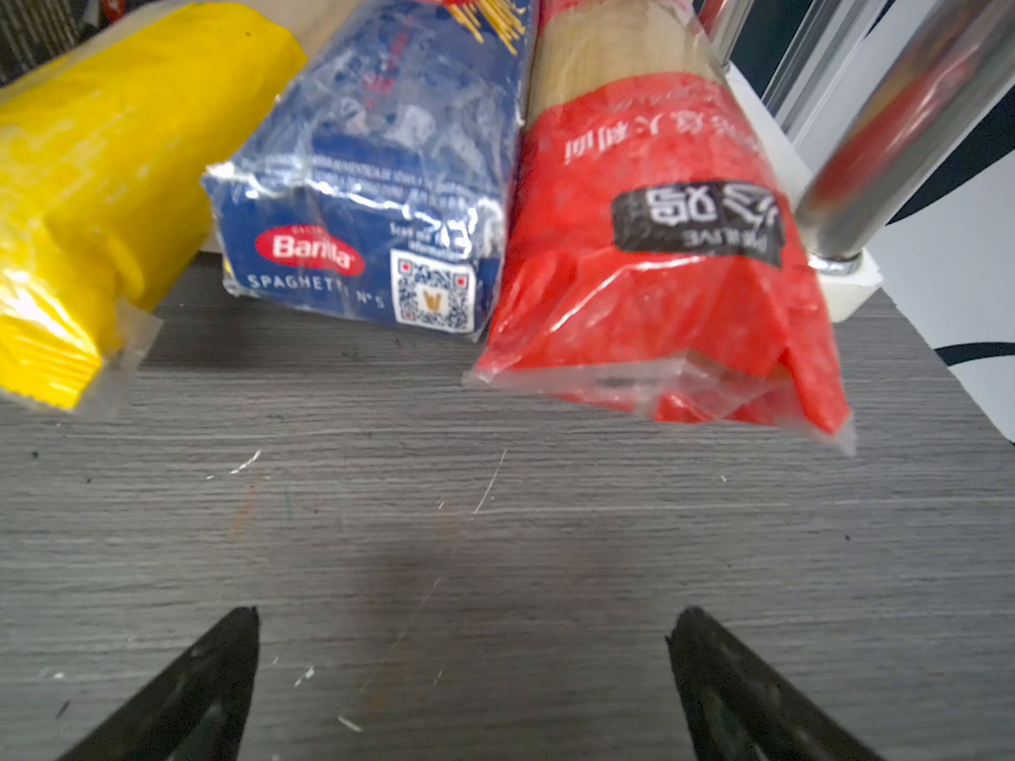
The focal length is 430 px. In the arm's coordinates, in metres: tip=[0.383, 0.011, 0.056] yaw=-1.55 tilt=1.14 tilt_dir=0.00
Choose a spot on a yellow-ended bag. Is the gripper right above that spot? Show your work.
Yellow-ended bag: at (49, 220)
Where the gripper would land: (459, 662)
Offset right in the image ≈ -0.087 m
Offset up in the image ≈ 0.061 m
Image right, in the arm's axes = (cos(yaw), sin(yaw)) = (cos(-1.55), sin(-1.55)) = (0.021, -1.000)
Image up, in the arm's axes = (-sin(yaw), cos(yaw)) = (1.000, 0.021)
Move = offset right · image right + offset up · image up = -0.087 · (0.021, -1.000) + 0.061 · (1.000, 0.021) = (0.059, 0.088) m
New position = tip + move = (0.383, 0.011) + (0.059, 0.088) = (0.442, 0.099) m
Length of the move = √(0.059² + 0.088²) = 0.106 m
Lined up (within 0.02 m)? 0.106 ≥ 0.02, so no
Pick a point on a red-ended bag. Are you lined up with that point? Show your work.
Red-ended bag: at (663, 307)
Where the gripper would land: (459, 662)
Offset right in the image ≈ 0.037 m
Offset up in the image ≈ 0.042 m
Image right, in the arm's axes = (cos(yaw), sin(yaw)) = (cos(-1.55), sin(-1.55)) = (0.021, -1.000)
Image up, in the arm's axes = (-sin(yaw), cos(yaw)) = (1.000, 0.021)
Move = offset right · image right + offset up · image up = 0.037 · (0.021, -1.000) + 0.042 · (1.000, 0.021) = (0.043, -0.036) m
New position = tip + move = (0.383, 0.011) + (0.043, -0.036) = (0.426, -0.025) m
Length of the move = √(0.043² + (-0.036)²) = 0.056 m
Lined up (within 0.02 m)? 0.056 ≥ 0.02, so no
